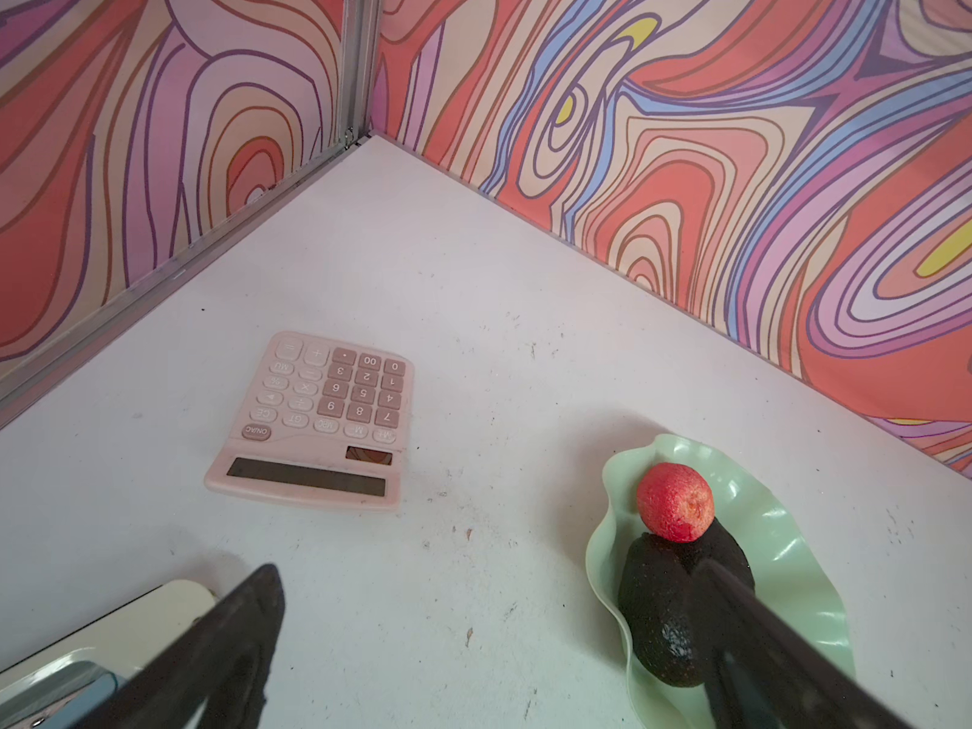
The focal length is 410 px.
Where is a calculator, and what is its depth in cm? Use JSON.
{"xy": [318, 436], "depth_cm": 29.7}
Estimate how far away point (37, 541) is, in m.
0.236
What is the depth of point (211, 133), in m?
0.392
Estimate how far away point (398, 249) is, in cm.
46.8
